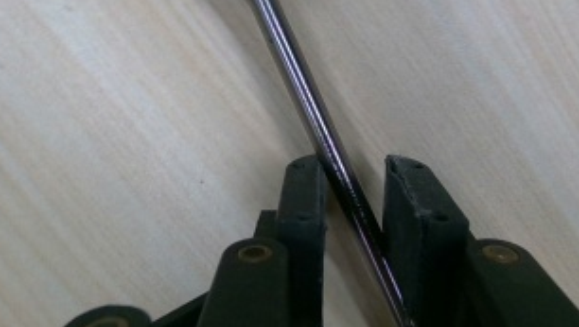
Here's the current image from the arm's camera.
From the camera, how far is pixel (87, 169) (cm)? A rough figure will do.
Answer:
12
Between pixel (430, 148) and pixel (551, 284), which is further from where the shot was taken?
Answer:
pixel (430, 148)
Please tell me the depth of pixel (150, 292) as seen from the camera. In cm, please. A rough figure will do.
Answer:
12
